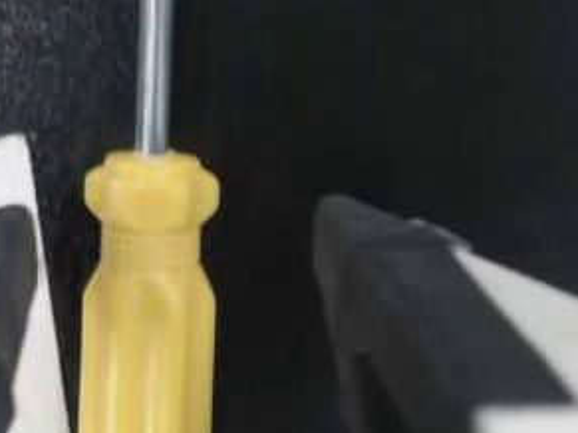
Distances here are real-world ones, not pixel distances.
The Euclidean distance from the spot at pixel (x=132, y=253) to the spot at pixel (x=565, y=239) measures 7 centimeters.
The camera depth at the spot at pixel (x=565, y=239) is 18 centimeters.
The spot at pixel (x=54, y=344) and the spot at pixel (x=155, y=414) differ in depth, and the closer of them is the spot at pixel (x=155, y=414).
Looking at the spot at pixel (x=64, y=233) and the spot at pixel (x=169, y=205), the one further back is the spot at pixel (x=64, y=233).
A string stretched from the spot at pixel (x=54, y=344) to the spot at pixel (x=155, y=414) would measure 4 centimeters.
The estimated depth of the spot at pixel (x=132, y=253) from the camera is 15 centimeters.
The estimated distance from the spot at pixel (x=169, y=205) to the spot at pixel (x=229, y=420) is 5 centimeters.
